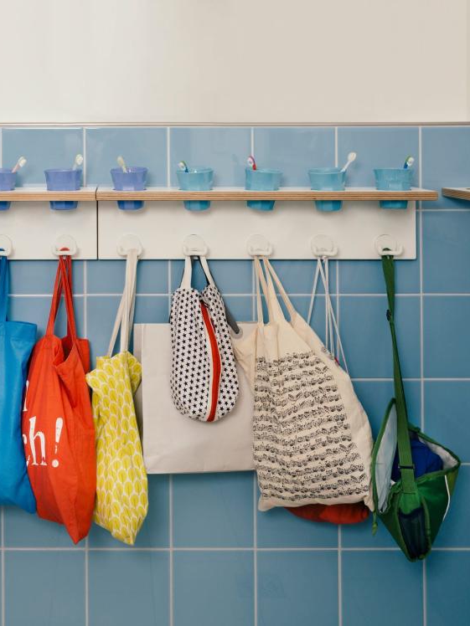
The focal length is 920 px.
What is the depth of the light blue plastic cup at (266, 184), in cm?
177.9
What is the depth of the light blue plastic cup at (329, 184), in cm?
177.8
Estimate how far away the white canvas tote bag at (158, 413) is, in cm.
181.6
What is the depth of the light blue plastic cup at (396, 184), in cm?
176.9
